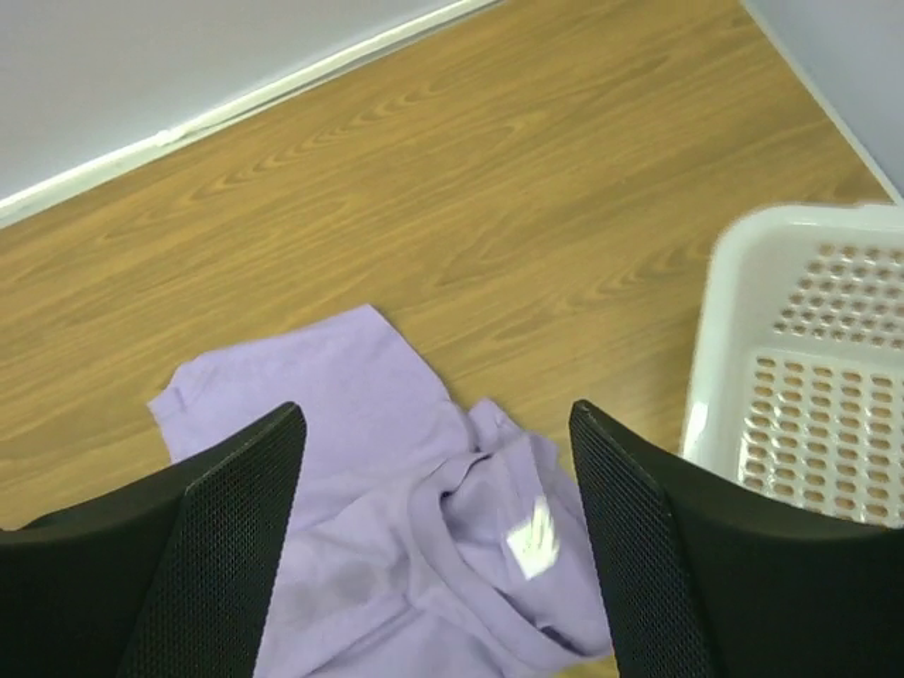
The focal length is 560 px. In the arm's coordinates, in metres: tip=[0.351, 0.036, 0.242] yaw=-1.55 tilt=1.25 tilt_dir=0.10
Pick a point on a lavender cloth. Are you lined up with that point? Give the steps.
Lavender cloth: at (438, 561)
Spot straight below the gripper: (529, 497)
Error right in the image ≈ -0.059 m
Error up in the image ≈ -0.038 m
Image right, in the arm's axes = (cos(yaw), sin(yaw)) = (cos(-1.55), sin(-1.55)) = (0.021, -1.000)
Image up, in the arm's axes = (-sin(yaw), cos(yaw)) = (1.000, 0.021)
Move = error right × image right + error up × image up = -0.059 × (0.021, -1.000) + (-0.038) × (1.000, 0.021) = (-0.039, 0.058) m
New position = tip + move = (0.351, 0.036) + (-0.039, 0.058) = (0.312, 0.094) m
Length of the move = √((-0.039)² + 0.058²) = 0.070 m
Lined up (within 0.02 m)? 0.070 ≥ 0.02, so no
